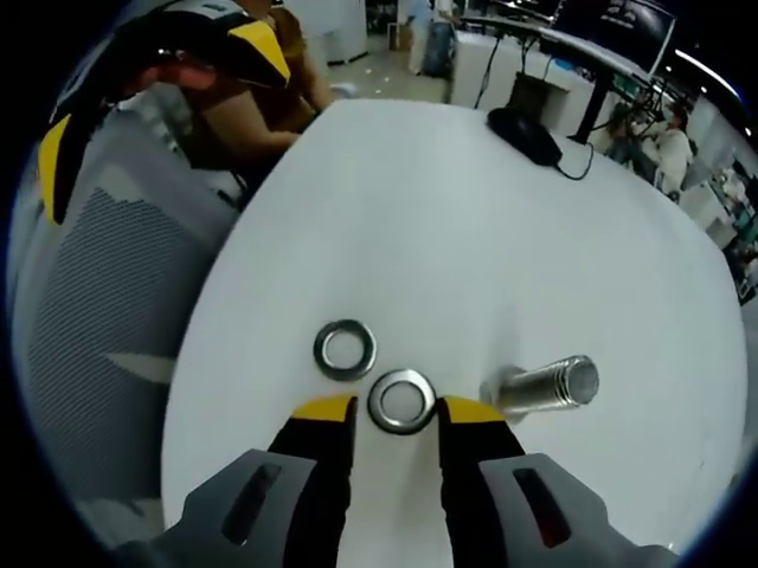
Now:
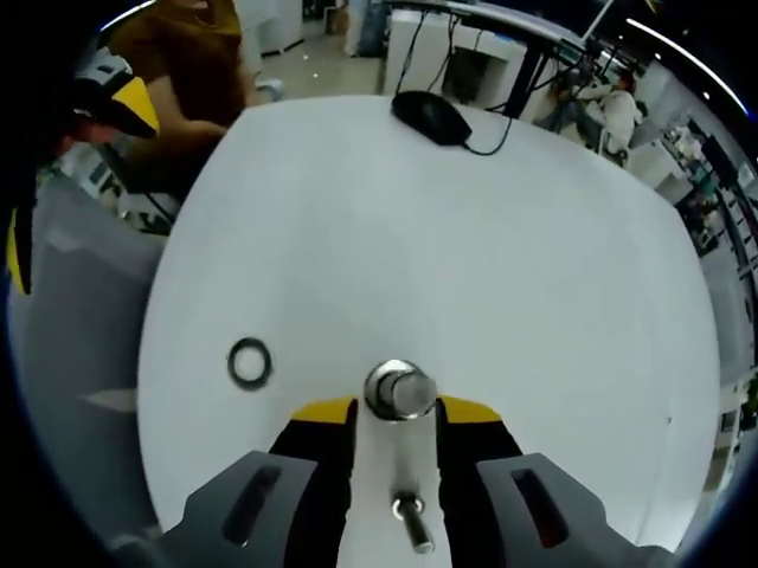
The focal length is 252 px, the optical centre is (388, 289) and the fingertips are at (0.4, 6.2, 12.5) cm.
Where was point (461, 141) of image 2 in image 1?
[554, 162]
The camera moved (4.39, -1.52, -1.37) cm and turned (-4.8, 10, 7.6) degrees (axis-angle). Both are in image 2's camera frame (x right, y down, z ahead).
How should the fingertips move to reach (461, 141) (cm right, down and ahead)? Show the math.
Match in image 1: (554, 162)
Lens distortion: too large to triangulate
Estimated depth ≈ 23.7 cm
Right of the camera ≈ 8.2 cm
Down from the camera ≈ -16.5 cm
Offset = (right, down, depth) − fingertips = (8.2, -16.5, 23.7) − (0.4, 6.2, 12.5) = (7.8, -22.7, 11.2) cm
Would closing now pinch that exact spot? no
